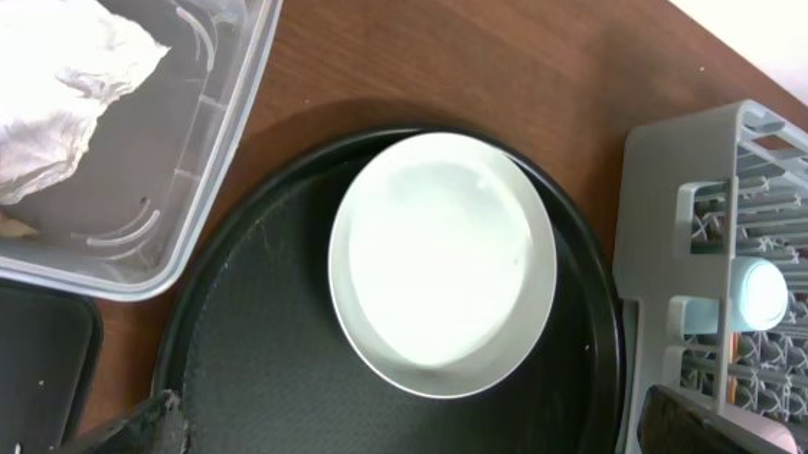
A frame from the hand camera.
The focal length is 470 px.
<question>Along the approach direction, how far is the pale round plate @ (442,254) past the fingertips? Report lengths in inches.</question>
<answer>9.6in</answer>
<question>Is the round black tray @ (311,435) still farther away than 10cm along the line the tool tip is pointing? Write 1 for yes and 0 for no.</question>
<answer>1</answer>
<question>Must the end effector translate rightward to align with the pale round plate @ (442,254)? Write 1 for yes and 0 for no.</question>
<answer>1</answer>
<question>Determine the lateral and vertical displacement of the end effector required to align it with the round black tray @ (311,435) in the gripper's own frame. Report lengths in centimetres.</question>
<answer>left by 6.8cm and down by 16.8cm</answer>
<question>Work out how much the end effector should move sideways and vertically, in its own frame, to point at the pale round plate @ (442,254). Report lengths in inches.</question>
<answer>right by 0.7in and down by 3.4in</answer>
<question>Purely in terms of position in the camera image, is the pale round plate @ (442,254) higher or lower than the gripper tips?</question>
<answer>higher</answer>
